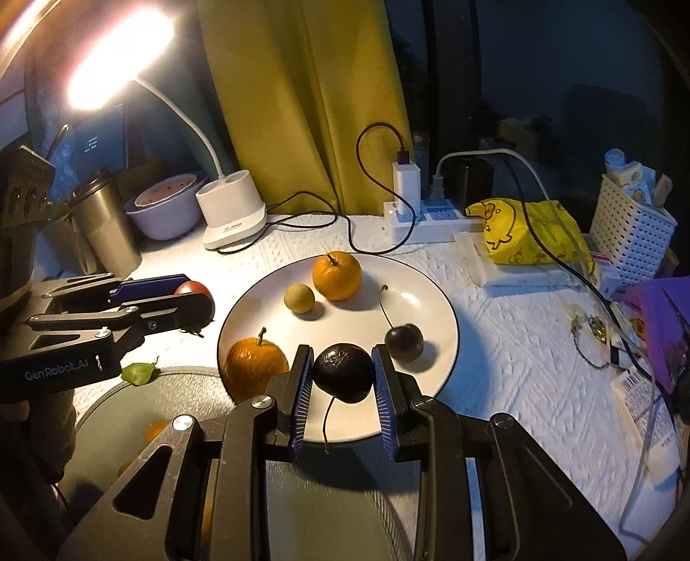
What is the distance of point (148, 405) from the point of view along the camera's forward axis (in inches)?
6.43

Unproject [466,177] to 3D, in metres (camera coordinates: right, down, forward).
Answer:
(0.140, -0.118, 0.258)

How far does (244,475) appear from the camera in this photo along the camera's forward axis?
1.79 inches

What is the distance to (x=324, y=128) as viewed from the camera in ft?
0.981

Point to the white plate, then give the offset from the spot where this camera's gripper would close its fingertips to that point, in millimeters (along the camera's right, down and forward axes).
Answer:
[434, 302], offset (71, -21, 69)

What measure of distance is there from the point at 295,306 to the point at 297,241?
13.7 centimetres

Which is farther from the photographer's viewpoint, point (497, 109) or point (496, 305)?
point (497, 109)

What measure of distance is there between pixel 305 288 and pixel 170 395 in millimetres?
151

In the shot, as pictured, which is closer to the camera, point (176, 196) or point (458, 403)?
point (458, 403)

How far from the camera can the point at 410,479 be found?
0.121m

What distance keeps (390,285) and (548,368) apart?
15.8 cm

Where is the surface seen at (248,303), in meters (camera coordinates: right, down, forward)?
(-0.080, 0.018, 0.217)

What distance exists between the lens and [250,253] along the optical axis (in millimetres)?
324

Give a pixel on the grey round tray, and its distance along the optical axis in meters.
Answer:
(173, 388), 0.178 meters

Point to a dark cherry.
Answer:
[343,372]

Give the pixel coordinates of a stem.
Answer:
(261,334)

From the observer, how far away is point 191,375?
189 millimetres

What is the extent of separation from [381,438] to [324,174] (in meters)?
0.321

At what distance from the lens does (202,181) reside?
0.352 metres

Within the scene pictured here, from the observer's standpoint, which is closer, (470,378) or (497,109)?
(470,378)

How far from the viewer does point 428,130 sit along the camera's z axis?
0.320m
